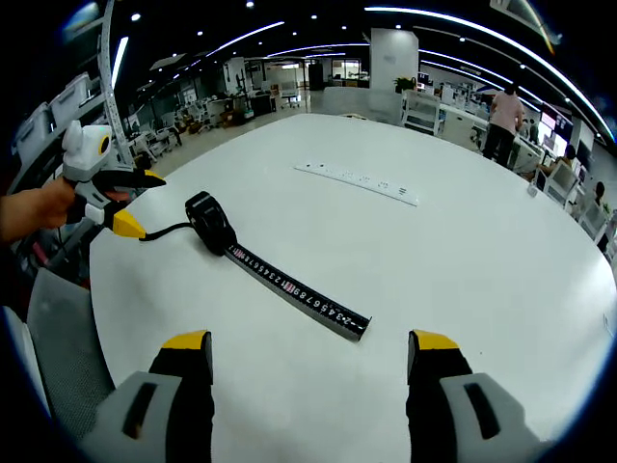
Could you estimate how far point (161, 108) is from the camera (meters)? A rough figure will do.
3.42 metres

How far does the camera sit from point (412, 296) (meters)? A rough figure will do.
0.23 metres

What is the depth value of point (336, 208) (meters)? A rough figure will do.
0.35 metres

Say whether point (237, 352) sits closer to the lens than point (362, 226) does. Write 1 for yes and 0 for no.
1

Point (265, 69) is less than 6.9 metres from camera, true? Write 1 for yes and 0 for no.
1

